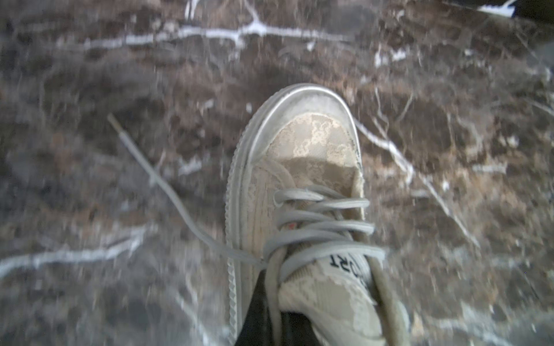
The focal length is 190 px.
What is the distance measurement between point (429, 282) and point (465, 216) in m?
0.075

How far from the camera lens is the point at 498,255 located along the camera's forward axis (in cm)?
19.2

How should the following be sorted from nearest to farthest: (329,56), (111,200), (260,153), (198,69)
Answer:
(260,153) → (111,200) → (198,69) → (329,56)

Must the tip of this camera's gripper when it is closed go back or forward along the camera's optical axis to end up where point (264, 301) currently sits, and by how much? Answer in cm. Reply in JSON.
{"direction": "back", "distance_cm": 2.5}

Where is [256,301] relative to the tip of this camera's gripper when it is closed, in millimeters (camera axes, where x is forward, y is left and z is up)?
(-23, 6, 4)

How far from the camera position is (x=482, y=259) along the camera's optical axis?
18.9 cm

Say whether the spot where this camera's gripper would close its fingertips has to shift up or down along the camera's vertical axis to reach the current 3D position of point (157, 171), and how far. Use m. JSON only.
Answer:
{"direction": "up", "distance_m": 0.047}

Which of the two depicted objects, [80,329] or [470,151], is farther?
[470,151]

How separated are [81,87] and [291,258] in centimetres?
22.1

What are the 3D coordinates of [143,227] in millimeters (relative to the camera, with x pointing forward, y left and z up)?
(155, 102, -44)

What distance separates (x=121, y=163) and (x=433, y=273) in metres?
0.291

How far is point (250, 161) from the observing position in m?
0.119

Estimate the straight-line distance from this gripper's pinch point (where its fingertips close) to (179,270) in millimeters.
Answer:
96

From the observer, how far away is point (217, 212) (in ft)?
0.539

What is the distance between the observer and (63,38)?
17.5cm

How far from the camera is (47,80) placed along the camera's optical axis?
0.545 feet

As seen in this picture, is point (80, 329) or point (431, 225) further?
point (431, 225)

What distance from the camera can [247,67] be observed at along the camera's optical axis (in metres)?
0.194

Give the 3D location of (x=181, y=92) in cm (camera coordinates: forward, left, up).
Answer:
(18.0, 8.4, 6.5)

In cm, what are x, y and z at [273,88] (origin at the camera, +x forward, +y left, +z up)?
(19.3, -0.2, 7.3)

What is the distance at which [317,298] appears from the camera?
0.063 meters

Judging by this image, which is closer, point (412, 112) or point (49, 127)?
point (49, 127)

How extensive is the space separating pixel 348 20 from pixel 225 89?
16.3cm

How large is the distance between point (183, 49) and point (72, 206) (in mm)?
157

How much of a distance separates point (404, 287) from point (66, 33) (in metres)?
0.373

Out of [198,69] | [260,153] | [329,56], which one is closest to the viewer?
[260,153]

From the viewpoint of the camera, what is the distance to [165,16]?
19.2 cm
